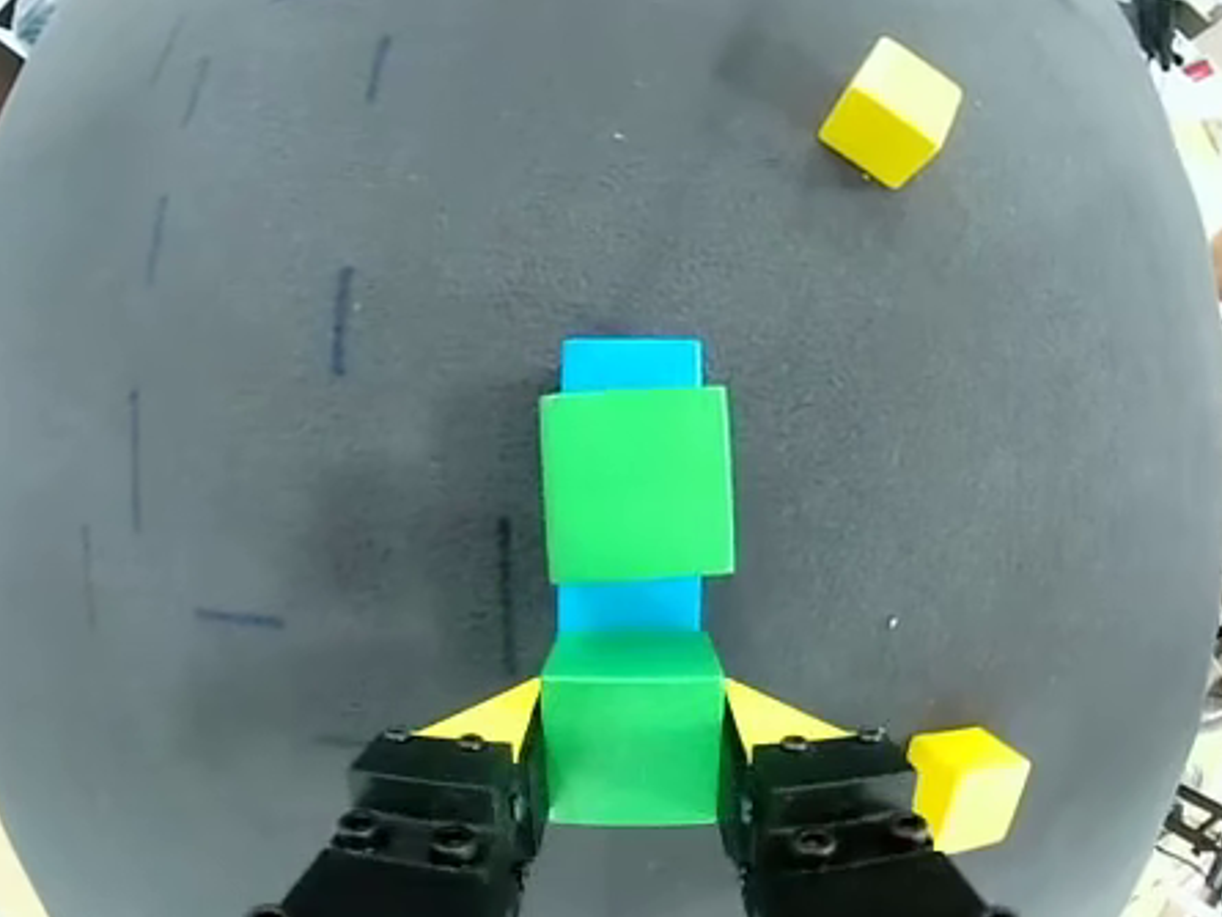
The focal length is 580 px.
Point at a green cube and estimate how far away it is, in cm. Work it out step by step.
Location: (638, 462)
Edges: (543, 489), (730, 480)
Apparent span = sqrt((730 - 543)^2 + (489 - 480)^2) = 187 px
Real span ≈ 2.9 cm
Depth = focal length * real span / apparent span = 580 * 2.9 / 187 = 9.0 cm
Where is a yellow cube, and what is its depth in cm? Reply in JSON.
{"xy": [888, 124], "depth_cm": 12.9}
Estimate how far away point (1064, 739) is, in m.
0.16
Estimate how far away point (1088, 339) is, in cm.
16.0
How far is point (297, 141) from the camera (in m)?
0.14
